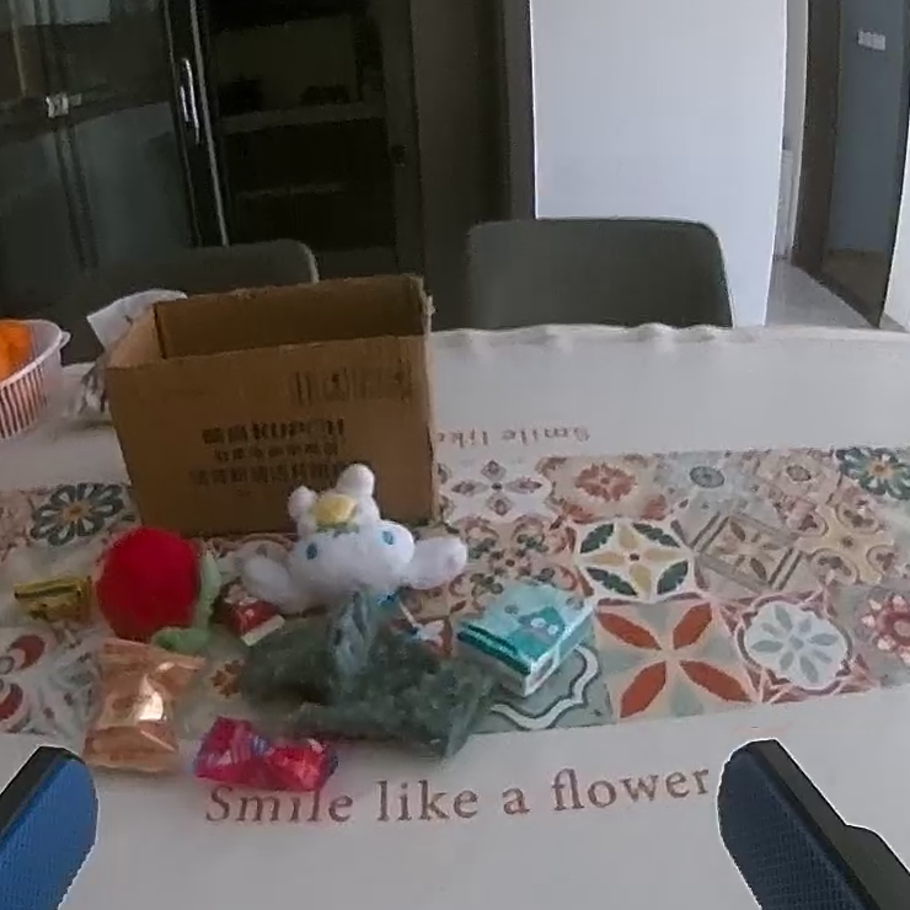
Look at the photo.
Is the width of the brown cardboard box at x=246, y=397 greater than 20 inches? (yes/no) no
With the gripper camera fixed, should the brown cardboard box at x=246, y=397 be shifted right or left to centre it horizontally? right
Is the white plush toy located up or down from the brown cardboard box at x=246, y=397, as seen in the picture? down
